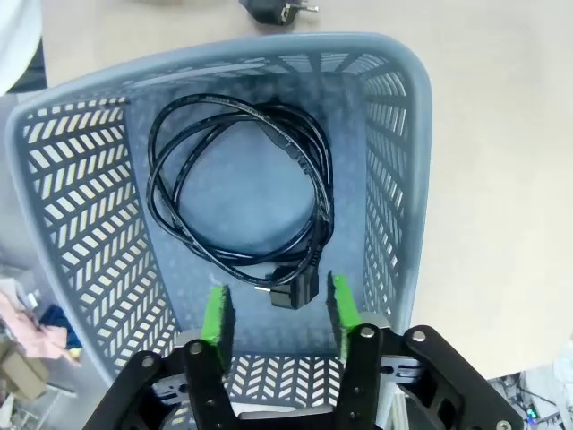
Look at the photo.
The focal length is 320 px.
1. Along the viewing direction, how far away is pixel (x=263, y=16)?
7.3 inches or so.
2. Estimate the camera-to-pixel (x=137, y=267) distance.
10.7 inches, roughly.
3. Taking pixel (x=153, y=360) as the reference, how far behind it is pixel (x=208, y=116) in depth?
Close to 5.8 inches.
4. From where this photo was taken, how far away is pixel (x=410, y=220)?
About 5.3 inches.
